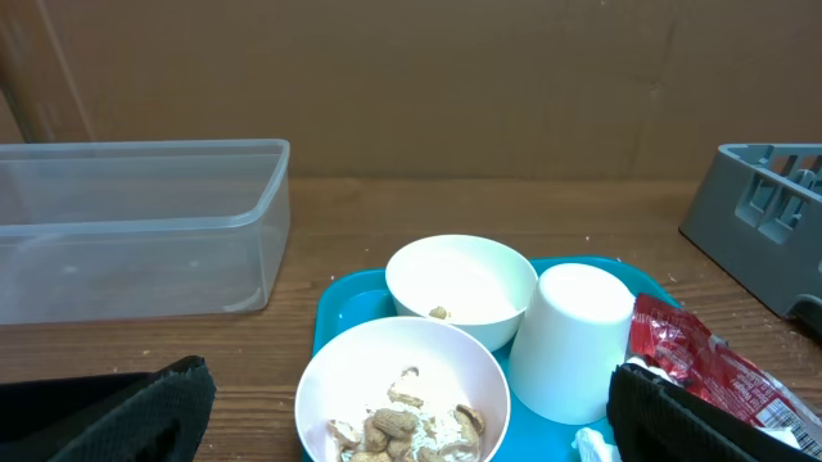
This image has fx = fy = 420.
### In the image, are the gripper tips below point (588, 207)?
Yes.

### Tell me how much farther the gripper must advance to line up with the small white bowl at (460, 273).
That'd be 0.249 m.

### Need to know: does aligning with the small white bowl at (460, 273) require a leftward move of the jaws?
no

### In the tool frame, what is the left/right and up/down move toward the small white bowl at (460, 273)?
Shift 0.043 m to the right and 0.126 m down.

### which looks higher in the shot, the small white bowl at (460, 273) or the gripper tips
In the shot, the small white bowl at (460, 273) appears higher than the gripper tips.

